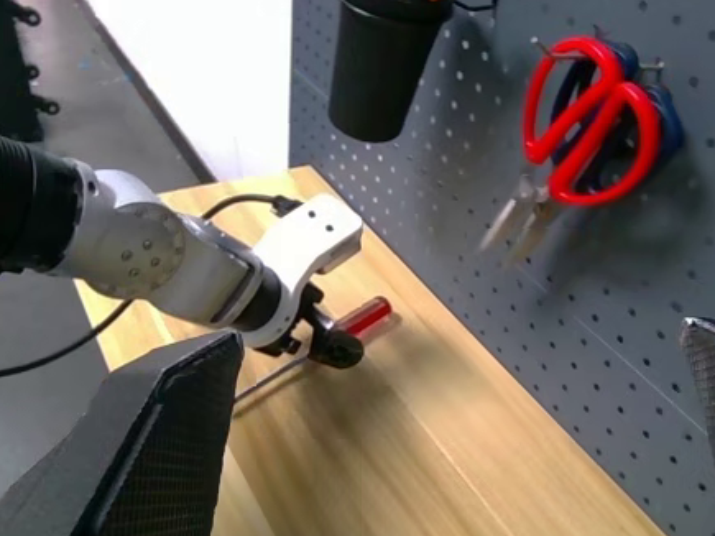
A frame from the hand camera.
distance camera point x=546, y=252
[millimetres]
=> ~486 mm.
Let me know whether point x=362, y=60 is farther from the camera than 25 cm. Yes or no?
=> Yes.
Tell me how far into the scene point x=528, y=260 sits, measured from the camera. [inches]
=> ~20.0 in.
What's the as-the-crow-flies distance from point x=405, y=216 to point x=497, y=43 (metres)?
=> ~0.218 m.
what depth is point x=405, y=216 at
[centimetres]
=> ~64.9 cm.
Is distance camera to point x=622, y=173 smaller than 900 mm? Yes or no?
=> Yes.
